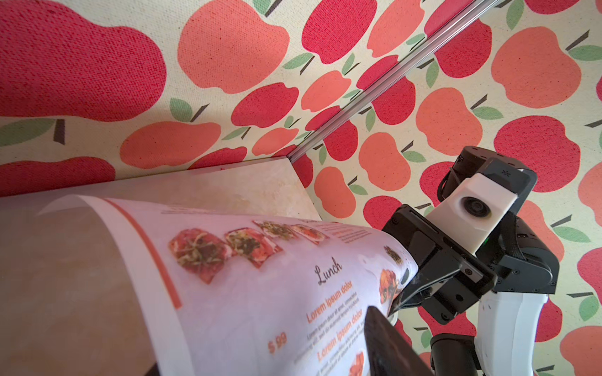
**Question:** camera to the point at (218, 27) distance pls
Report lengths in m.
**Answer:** It's 0.278 m away.

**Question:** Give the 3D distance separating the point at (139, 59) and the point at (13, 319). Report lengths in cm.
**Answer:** Just about 29.4 cm.

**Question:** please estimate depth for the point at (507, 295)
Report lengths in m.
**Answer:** I'd say 0.269 m.

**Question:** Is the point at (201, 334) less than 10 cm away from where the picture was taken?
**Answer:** yes

